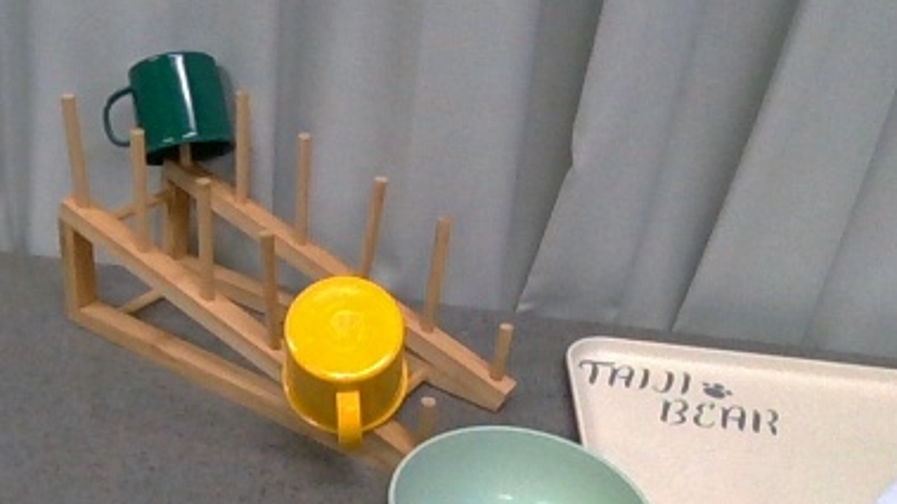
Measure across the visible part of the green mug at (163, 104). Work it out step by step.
Actual size ≈ 6.9 cm
Opposite edges: (155, 57), (171, 150)
Size in the image = sqrt((171 - 155)^2 + (150 - 57)^2) = 94 px
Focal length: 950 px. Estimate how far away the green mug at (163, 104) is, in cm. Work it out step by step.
Depth = focal length * actual size / size in the image = 950 * 6.9 / 94 = 69.7 cm
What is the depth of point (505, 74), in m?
0.661
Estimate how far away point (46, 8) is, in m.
0.699
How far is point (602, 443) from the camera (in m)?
0.626
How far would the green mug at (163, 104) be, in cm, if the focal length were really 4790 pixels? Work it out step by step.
Depth = focal length * actual size / size in the image = 4790 * 6.9 / 94 = 351.6 cm
